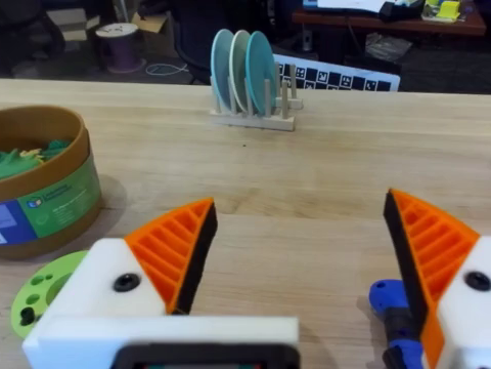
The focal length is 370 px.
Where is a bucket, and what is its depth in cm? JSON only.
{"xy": [21, 195], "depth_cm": 31.0}
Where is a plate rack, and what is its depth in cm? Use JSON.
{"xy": [255, 121], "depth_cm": 54.0}
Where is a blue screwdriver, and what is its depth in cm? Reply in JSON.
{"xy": [395, 306], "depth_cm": 28.5}
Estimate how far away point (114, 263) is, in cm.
12.6
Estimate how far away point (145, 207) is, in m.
0.42
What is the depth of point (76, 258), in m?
0.34
